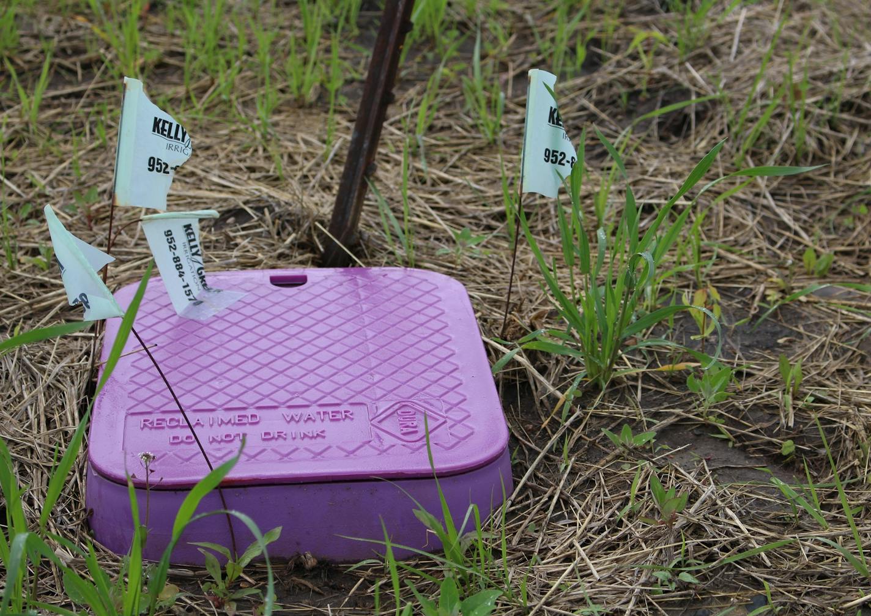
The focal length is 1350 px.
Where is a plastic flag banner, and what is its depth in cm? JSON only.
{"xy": [146, 150], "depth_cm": 107.8}
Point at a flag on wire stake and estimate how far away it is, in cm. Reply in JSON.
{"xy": [541, 155], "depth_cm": 115.6}
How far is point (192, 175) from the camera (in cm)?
152.3
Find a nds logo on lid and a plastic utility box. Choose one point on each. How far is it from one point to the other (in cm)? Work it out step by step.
Nds logo on lid: pixel (412, 421), depth ~ 108.7 cm
Plastic utility box: pixel (302, 411), depth ~ 108.7 cm
Gap in the image plane ~ 8.9 cm
Depth gap = 108.7 - 108.7 = 0.0 cm
Total distance = sqrt(gap in the image plane**2 + depth gap**2) = sqrt(8.9**2 + 0.0**2) = 8.9 cm
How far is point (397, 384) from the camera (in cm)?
112.5
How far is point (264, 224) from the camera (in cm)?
144.3
